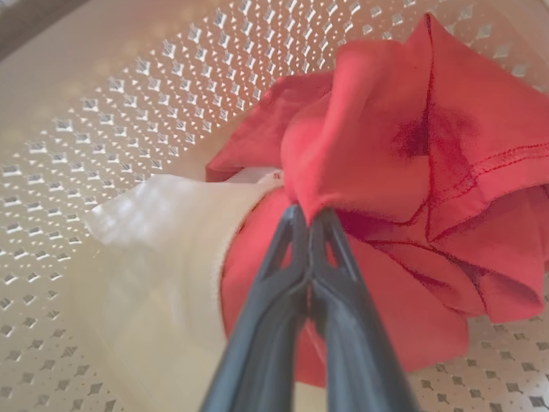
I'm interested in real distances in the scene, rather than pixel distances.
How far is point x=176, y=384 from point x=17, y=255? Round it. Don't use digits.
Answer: twelve centimetres
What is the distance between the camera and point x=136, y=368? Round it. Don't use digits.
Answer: twenty-five centimetres
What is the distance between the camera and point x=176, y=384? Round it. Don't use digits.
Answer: twenty-five centimetres
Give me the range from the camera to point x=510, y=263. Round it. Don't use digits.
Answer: fifteen centimetres
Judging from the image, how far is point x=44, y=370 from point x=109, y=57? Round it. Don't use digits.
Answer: seventeen centimetres
